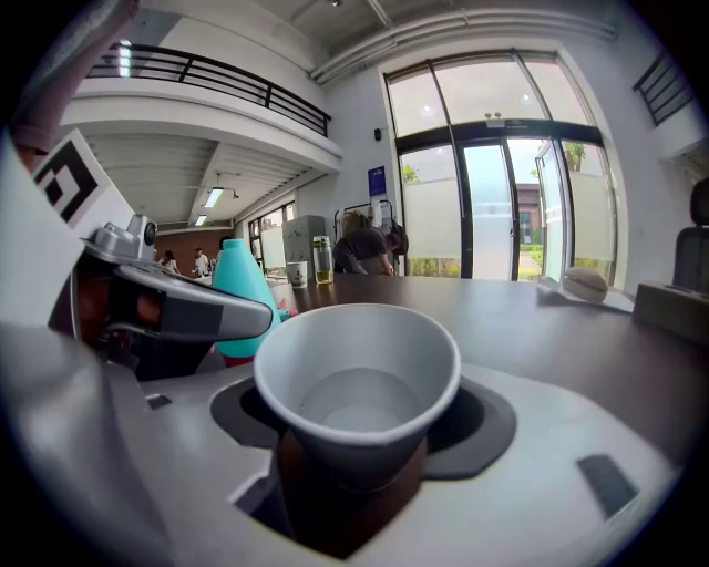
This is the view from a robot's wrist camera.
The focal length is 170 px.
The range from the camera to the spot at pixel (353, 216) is 238 centimeters.
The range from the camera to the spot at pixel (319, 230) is 307 centimeters.
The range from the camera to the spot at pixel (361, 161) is 247 centimeters.
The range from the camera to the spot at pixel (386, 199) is 239 centimeters.
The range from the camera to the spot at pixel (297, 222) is 302 centimeters.
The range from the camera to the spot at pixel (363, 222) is 249 centimeters.
